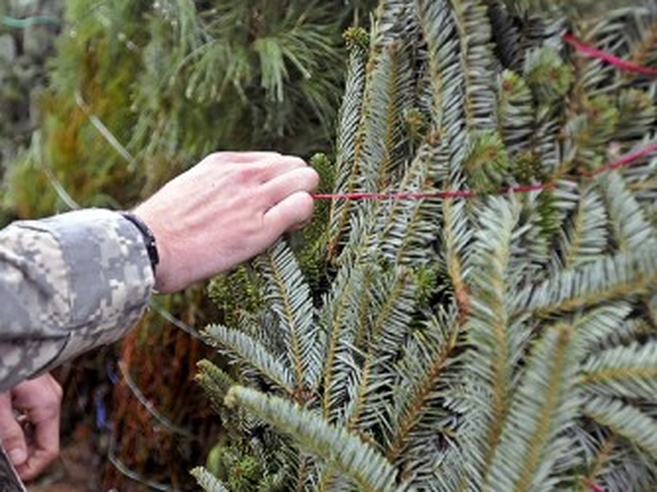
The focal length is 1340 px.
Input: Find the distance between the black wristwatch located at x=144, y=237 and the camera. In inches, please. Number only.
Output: 41.4
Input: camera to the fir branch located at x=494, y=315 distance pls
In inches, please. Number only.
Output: 34.4
